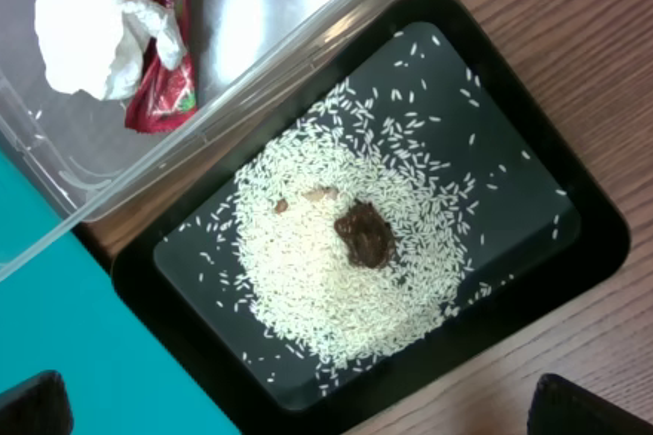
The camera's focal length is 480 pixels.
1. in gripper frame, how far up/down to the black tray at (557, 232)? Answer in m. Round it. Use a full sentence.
The TCP, moving up or down in the end effector's frame to center on the black tray at (557, 232), needs to go 0.06m down.
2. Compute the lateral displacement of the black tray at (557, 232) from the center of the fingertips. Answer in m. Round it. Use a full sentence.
The TCP must translate sideways to align with the black tray at (557, 232), by 0.16m right.
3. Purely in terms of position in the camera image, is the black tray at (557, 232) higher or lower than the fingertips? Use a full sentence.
The black tray at (557, 232) is higher in the camera image.
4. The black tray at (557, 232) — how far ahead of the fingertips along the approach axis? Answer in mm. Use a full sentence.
The remaining forward travel before the fingers are even with the black tray at (557, 232) is 197mm.
